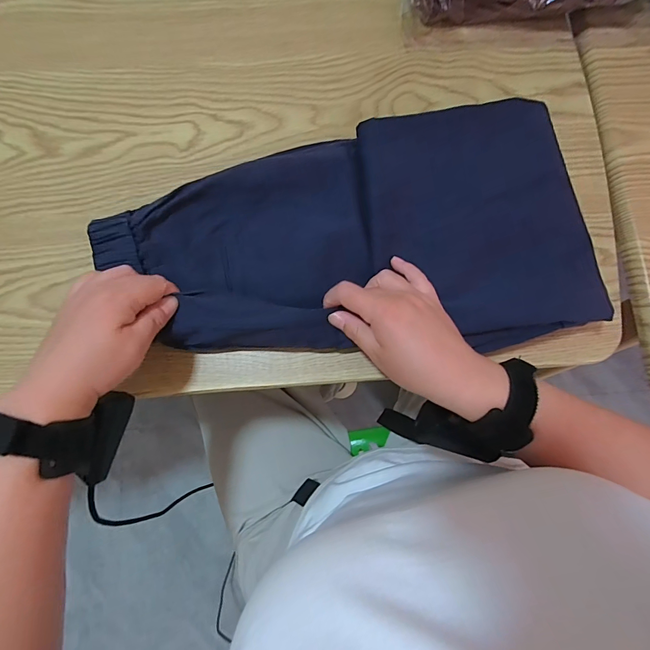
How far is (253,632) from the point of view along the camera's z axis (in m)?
0.191

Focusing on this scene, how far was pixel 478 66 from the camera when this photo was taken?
402 millimetres

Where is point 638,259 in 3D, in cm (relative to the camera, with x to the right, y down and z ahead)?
(29.9, -6.2, 35.0)

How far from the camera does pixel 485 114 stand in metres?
0.353

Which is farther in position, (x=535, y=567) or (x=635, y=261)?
(x=635, y=261)

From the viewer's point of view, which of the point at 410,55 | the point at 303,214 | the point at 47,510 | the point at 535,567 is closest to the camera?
the point at 535,567

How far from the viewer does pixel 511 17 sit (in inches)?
15.60

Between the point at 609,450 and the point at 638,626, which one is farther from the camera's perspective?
the point at 609,450

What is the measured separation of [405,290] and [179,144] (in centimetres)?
28.3

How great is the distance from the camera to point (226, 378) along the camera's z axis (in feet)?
1.110

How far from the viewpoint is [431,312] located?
288mm

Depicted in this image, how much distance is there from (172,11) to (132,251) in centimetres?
31.2

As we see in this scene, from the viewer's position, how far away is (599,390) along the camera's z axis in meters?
1.038

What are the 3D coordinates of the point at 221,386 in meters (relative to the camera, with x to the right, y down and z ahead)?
(-0.095, 0.057, 0.336)

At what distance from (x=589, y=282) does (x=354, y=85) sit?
0.308 metres

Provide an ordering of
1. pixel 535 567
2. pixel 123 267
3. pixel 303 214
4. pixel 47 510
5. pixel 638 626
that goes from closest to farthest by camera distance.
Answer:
1. pixel 638 626
2. pixel 535 567
3. pixel 47 510
4. pixel 123 267
5. pixel 303 214

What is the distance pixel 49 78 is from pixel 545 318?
22.21 inches

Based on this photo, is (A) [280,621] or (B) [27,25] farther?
(B) [27,25]

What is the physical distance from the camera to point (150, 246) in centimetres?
32.9

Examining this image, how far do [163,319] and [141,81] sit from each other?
0.291 meters

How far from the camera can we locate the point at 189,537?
96.8cm

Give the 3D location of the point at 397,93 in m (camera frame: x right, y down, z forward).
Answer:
(0.077, -0.248, 0.394)

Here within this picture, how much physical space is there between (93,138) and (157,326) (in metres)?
0.248
